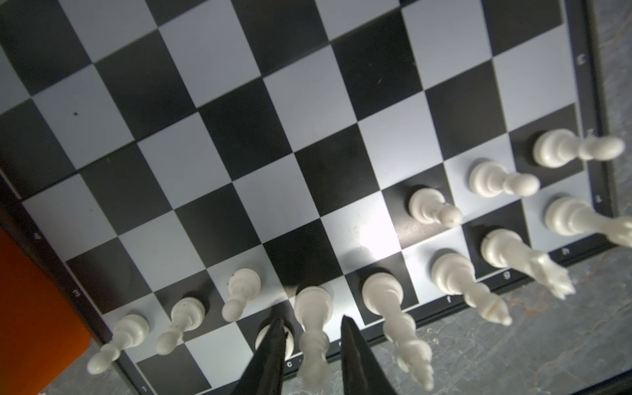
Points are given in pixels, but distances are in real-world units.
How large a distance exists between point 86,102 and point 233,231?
8.2 cm

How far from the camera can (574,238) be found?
114 millimetres

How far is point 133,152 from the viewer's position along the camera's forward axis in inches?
3.97

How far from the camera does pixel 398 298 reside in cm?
10.4

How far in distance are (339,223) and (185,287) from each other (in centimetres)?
8.6

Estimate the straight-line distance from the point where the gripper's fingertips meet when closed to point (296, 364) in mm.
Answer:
49

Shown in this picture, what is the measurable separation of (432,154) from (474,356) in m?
0.137

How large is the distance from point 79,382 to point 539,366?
0.311 meters

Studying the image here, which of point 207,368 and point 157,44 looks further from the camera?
point 207,368

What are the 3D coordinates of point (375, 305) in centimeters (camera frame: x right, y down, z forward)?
(2.9, 4.6, 10.5)

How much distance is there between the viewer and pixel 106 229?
108 millimetres

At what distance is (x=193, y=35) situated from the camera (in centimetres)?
9.2

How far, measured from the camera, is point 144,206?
0.106 m

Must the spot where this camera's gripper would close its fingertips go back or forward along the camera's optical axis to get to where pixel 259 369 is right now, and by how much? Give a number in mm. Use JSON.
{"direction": "back", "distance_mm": 29}

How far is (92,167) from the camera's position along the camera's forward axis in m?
0.102

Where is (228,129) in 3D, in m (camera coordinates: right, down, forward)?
(-0.038, -0.030, 0.099)

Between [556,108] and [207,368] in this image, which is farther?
[207,368]

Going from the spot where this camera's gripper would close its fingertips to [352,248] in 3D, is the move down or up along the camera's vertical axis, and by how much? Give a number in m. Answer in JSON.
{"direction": "up", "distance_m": 0.029}

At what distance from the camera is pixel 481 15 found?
3.65 inches

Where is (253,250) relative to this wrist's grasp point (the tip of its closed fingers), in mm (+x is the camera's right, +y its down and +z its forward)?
(-30, -28, 17)

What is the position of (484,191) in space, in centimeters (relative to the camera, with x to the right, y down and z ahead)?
(7.8, -0.4, 10.1)

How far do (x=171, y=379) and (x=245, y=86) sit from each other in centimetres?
15.4

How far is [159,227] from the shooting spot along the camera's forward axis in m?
0.108

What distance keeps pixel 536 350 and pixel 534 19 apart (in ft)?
0.604
